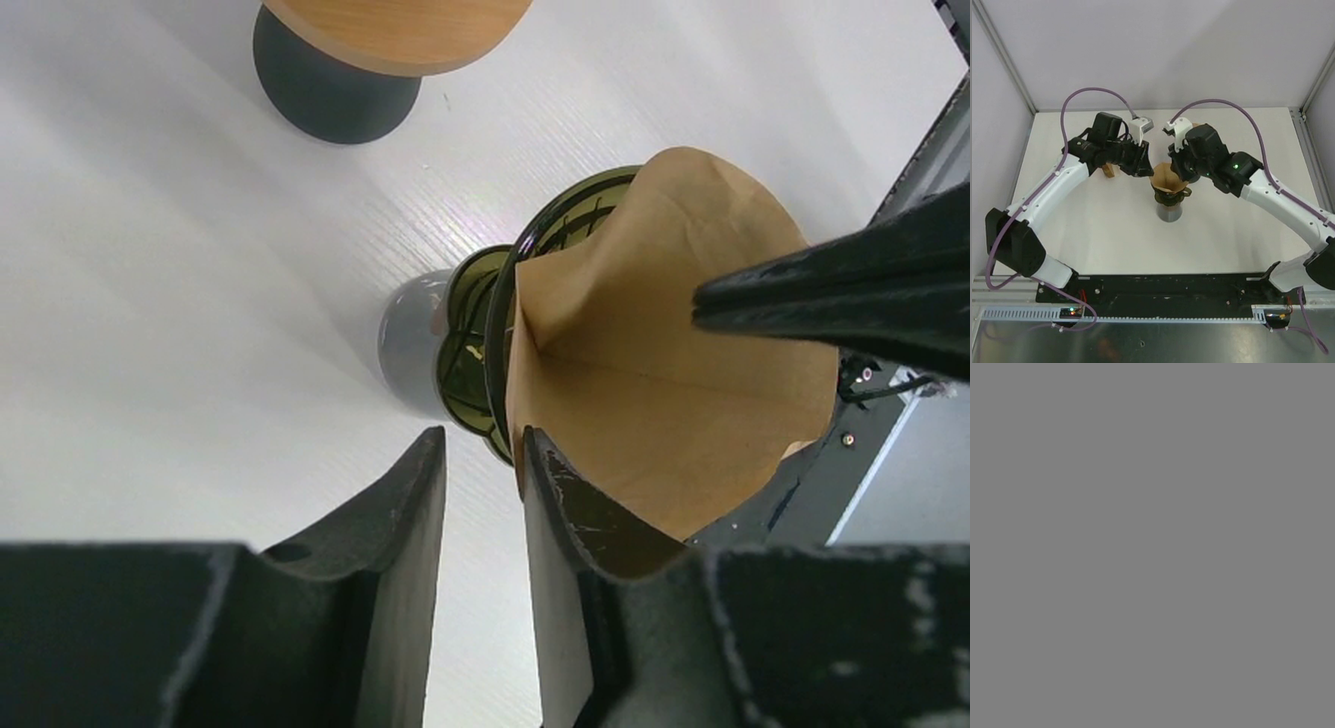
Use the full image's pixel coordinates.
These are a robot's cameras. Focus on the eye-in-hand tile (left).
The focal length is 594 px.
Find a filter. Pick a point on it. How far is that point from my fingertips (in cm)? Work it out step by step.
Where the fingertips would meet: pixel (482, 438), depth ≈ 14.9 cm
Filter: pixel (668, 349), depth ≈ 17.9 cm
Forward = object depth - fingertip depth = 17.9 - 14.9 = 3.0 cm
Right of the fingertips ≈ 5.5 cm
Down from the fingertips ≈ -2.3 cm
Total distance = √(forward² + right² + down²) = √(3.0² + 5.5² + (-2.3)²) = 6.7 cm
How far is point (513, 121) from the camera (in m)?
0.37
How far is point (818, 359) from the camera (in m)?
0.17
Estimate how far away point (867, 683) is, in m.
0.03
